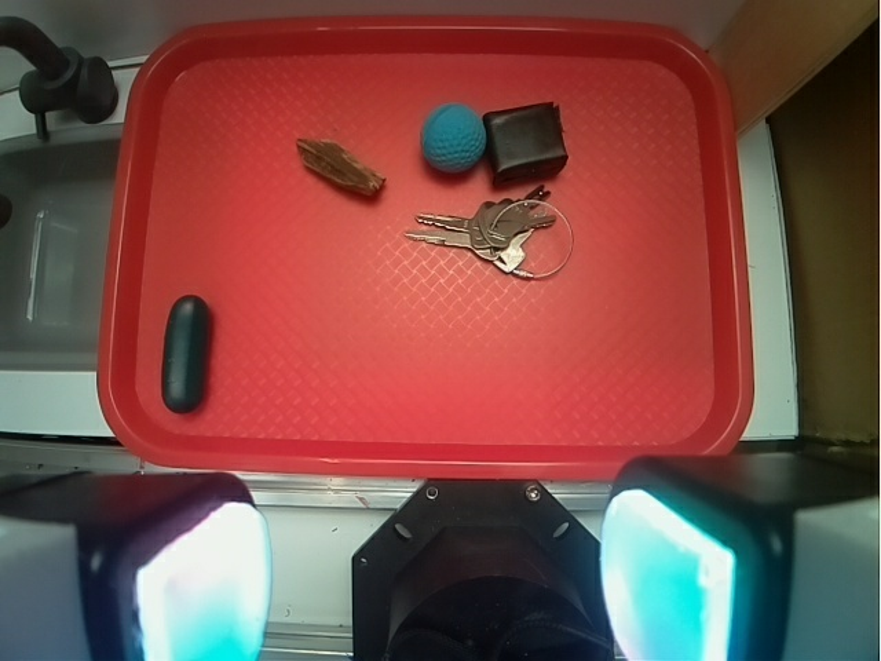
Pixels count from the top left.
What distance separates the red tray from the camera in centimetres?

28.4 cm

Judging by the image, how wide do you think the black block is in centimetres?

4.7 cm

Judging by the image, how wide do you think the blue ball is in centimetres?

4.0 cm

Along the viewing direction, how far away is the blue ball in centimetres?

26.9 cm

